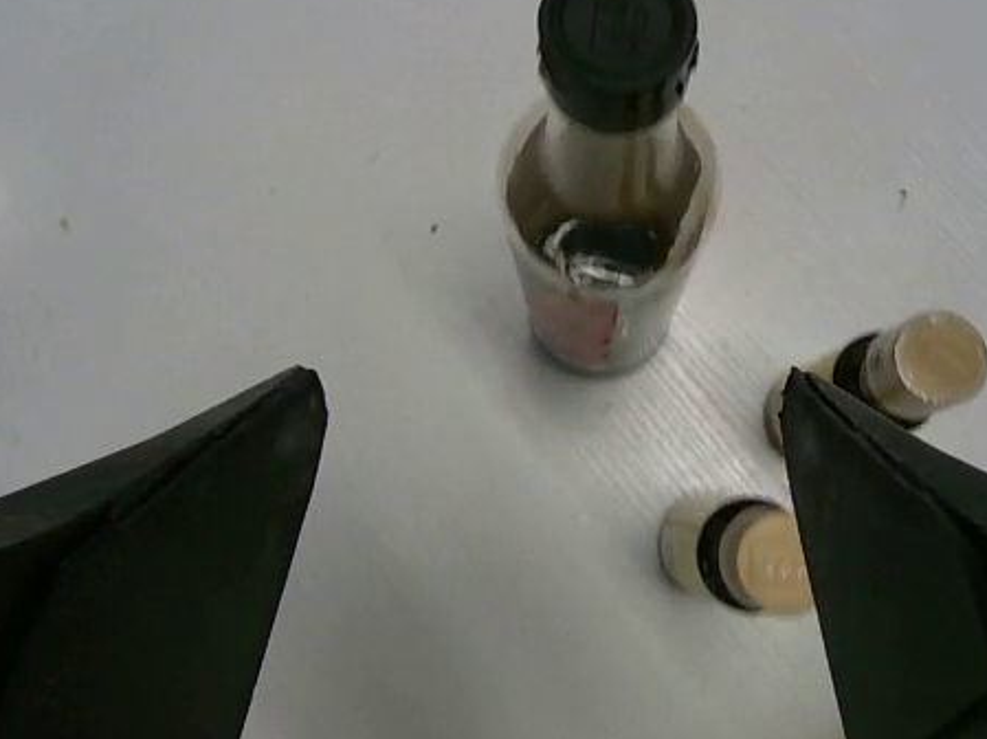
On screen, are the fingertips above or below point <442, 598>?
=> above
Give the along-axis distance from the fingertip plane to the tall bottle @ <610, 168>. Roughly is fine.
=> 7 centimeters
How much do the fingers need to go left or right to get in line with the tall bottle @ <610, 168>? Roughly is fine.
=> 1 centimeter right
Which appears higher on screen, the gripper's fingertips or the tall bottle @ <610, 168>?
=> the tall bottle @ <610, 168>
